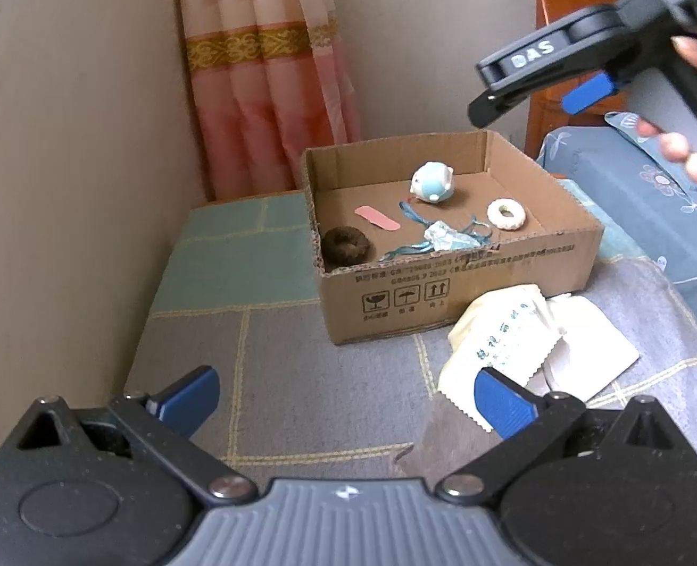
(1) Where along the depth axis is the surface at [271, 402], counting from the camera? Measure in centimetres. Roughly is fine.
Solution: 29
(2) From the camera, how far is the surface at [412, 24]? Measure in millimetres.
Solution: 959
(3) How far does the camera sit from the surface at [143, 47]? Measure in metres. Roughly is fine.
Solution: 0.43
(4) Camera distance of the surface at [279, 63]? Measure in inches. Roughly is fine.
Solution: 25
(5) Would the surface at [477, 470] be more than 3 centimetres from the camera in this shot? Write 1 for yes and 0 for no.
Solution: 1
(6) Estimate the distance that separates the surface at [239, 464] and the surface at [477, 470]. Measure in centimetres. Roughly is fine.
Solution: 23
